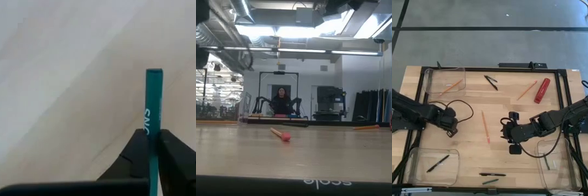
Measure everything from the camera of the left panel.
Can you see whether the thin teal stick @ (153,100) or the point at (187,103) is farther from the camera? The point at (187,103) sits farther back.
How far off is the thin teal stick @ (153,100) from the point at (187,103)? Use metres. roughly 0.054 m
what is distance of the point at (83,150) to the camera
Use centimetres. Estimated at 15.2 cm.
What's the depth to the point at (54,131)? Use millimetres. 153 mm.
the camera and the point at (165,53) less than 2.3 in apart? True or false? False
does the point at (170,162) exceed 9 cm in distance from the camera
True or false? False
